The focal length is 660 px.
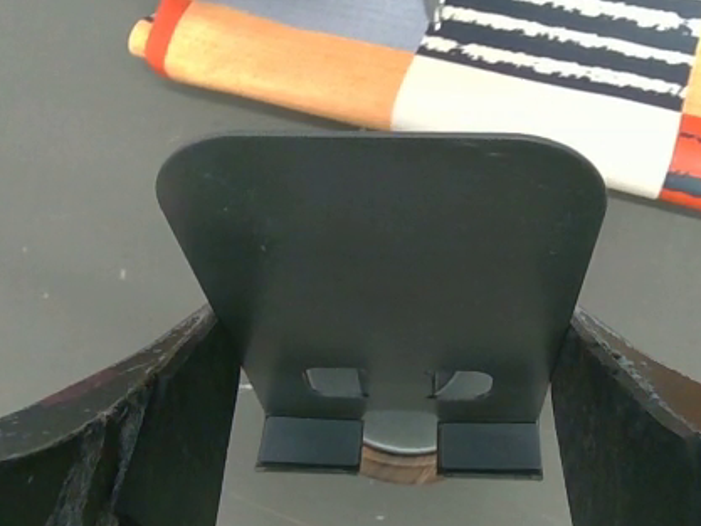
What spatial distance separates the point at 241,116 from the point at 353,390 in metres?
0.149

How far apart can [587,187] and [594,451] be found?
1.80 inches

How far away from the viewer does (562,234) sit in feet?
0.332

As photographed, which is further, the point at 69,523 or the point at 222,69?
the point at 222,69

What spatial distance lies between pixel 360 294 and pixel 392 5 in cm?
15.6

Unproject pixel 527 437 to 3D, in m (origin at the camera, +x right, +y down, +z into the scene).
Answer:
(0.042, 0.042, 0.157)

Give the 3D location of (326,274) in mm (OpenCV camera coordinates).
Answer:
(-4, 2, 117)

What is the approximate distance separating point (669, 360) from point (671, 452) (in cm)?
15.3

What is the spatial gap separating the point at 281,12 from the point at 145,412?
19.3 cm

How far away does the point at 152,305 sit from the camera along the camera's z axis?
281mm

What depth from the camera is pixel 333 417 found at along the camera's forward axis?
0.542 feet

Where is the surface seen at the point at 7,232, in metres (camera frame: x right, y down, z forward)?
(-0.151, -0.014, 0.306)

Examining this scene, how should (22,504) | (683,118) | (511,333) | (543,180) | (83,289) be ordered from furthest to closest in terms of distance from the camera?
(83,289) > (683,118) > (511,333) > (543,180) > (22,504)

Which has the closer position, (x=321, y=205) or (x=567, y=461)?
(x=321, y=205)

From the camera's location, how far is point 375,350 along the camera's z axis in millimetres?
137

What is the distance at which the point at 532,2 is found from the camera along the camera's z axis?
8.70 inches

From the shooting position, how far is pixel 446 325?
0.126 m

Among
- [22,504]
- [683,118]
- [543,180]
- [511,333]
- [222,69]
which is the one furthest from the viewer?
[222,69]

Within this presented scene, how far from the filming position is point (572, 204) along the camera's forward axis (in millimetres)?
95

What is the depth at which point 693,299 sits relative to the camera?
209 mm

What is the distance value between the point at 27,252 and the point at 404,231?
0.812 feet

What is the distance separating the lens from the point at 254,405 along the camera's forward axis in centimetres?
26.6

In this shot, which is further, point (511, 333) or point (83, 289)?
point (83, 289)
